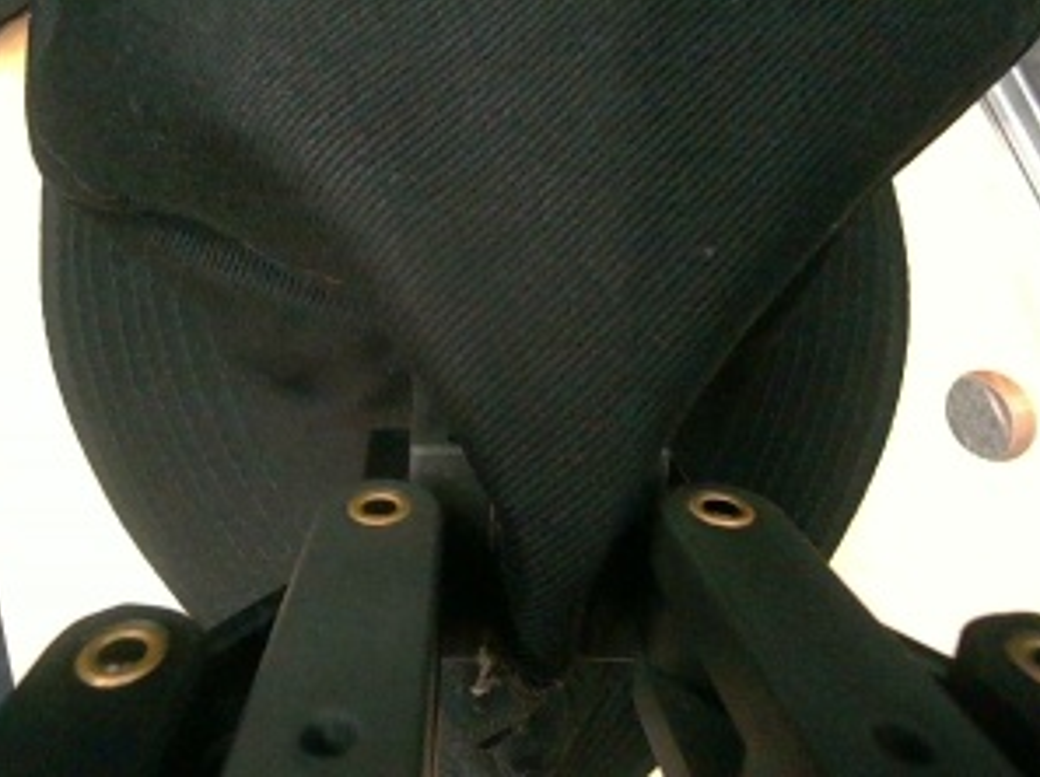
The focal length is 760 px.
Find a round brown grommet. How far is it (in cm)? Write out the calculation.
Location: (992, 414)
Opposite edges: (990, 372), (990, 460)
Size in pixels = 460 - 372 = 88 px
Physical size ≈ 4.8 cm
Depth = focal length × physical size / size in pixels = 760 × 4.8 / 88 = 41.5 cm
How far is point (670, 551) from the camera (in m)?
0.074
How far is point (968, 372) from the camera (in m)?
0.414
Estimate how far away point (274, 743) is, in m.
0.049
